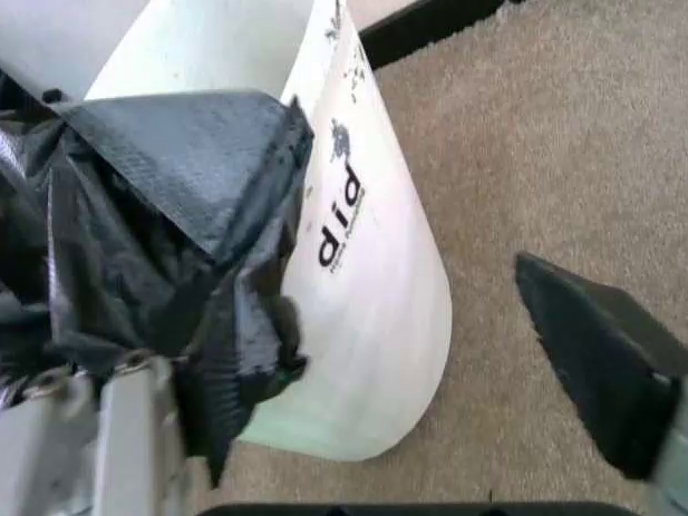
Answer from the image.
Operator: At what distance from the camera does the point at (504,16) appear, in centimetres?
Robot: 46.6 centimetres
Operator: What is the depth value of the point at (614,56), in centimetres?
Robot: 37.5 centimetres
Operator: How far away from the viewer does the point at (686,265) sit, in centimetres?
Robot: 28.4 centimetres
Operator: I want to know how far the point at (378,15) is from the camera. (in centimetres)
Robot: 51.0 centimetres
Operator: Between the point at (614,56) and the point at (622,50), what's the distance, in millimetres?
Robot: 8 millimetres
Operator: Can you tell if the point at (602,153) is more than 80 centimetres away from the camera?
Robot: no
